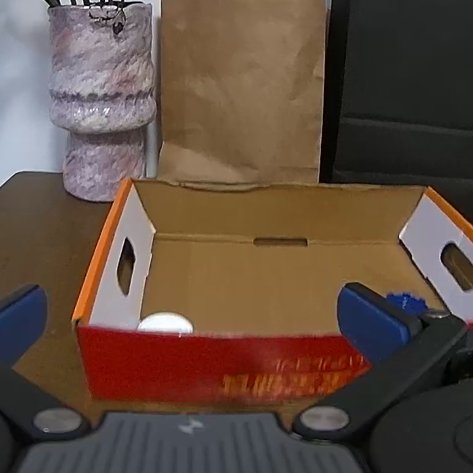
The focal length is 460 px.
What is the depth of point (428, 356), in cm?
7.4
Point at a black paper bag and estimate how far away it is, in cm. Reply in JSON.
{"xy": [428, 41], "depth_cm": 46.2}
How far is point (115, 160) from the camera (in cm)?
55.0
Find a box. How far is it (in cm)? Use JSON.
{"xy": [255, 264], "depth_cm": 44.3}
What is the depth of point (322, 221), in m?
0.475
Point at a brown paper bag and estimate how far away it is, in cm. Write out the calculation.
Pixel: (241, 52)
Edges: (160, 49), (323, 55)
Apparent size = √((323 − 160)² + (55 − 49)²) = 163 px
Physical size ≈ 20.4 cm
Distance = focal length × physical size ÷ apparent size = 460 × 20.4 ÷ 163 = 57.6 cm
